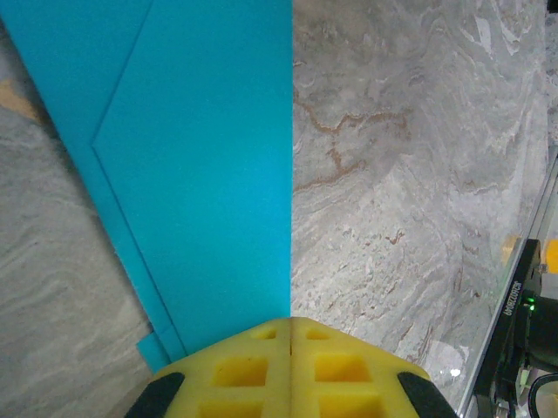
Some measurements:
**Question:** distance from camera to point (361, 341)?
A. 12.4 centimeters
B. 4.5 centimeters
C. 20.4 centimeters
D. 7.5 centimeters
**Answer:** D. 7.5 centimeters

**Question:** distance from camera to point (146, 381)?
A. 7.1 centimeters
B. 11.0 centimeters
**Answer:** A. 7.1 centimeters

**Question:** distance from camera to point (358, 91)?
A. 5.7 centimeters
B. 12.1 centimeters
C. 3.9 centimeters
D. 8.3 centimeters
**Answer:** B. 12.1 centimeters

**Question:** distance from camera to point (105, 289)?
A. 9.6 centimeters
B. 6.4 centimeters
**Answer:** B. 6.4 centimeters

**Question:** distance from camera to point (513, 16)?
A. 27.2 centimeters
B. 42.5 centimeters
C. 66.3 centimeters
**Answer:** A. 27.2 centimeters

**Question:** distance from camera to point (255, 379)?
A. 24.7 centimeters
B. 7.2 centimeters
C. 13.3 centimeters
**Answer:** B. 7.2 centimeters

